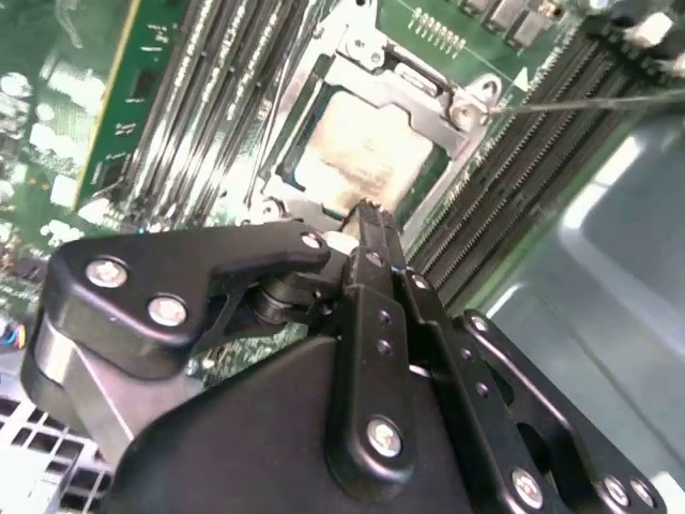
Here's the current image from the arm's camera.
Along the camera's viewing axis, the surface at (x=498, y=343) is 0.113 metres out.
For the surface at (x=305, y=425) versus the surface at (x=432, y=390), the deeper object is the surface at (x=432, y=390).
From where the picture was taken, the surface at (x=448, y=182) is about 0.175 metres away.
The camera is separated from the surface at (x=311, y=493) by 0.057 metres.
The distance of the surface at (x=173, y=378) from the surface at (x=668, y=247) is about 0.161 metres.
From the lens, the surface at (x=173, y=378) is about 0.070 metres away.
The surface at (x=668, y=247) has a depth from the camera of 0.144 metres.
